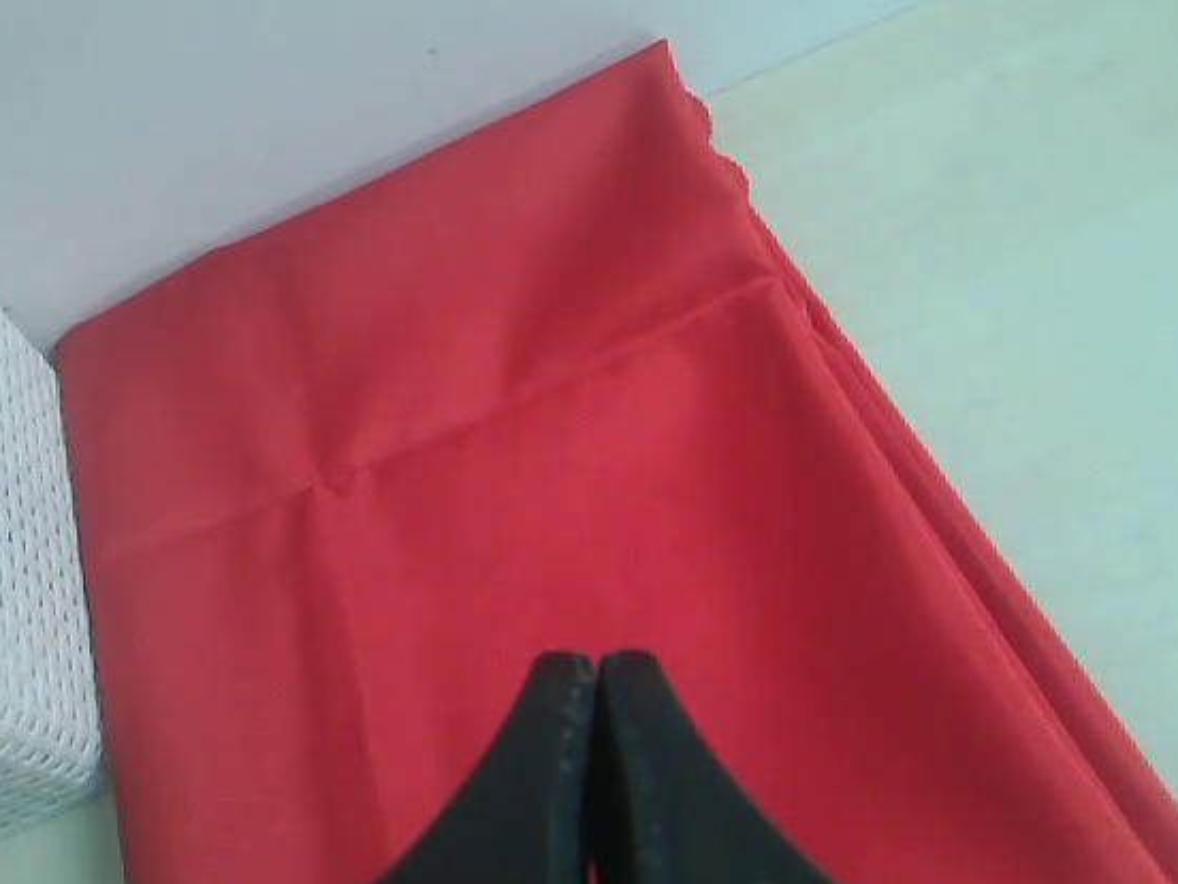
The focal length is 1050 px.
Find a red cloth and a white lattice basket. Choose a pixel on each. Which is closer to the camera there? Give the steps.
Red cloth: pixel (519, 402), depth ≈ 41.4 cm
White lattice basket: pixel (18, 761), depth ≈ 33.7 cm
Comparison: 33.7 < 41.4
Closer: white lattice basket
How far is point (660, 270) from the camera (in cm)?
41.9
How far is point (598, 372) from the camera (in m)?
0.41
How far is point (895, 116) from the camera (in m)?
0.46
